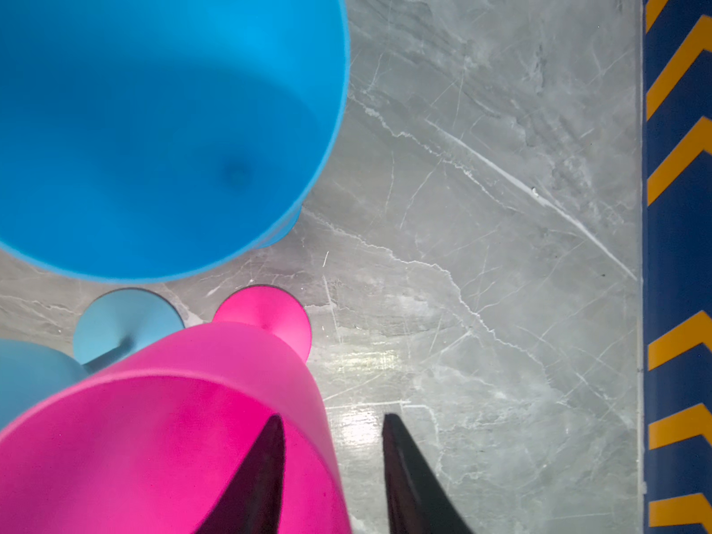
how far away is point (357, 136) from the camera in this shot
I'd estimate 0.23 m.
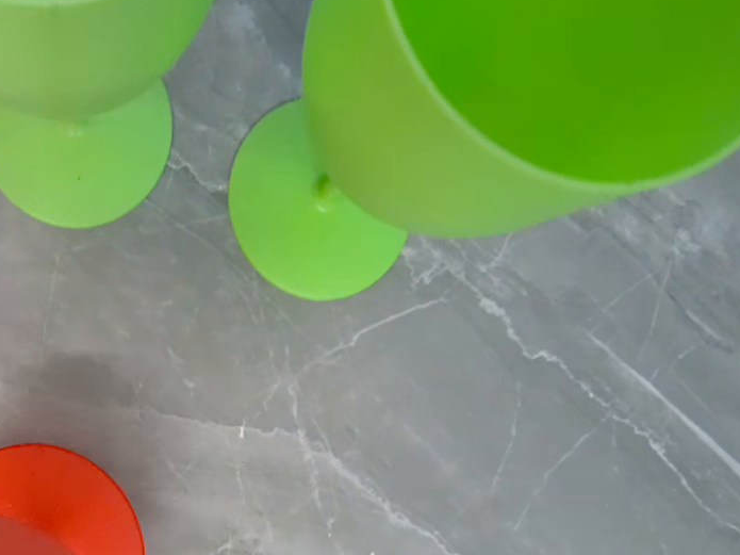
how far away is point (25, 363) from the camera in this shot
I'd estimate 0.25 m.
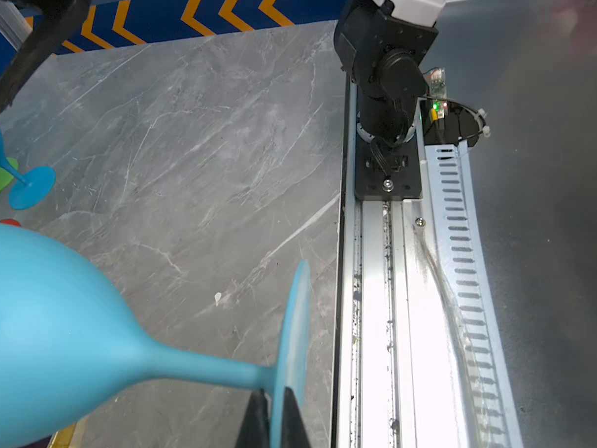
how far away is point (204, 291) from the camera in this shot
I'd estimate 0.35 m.
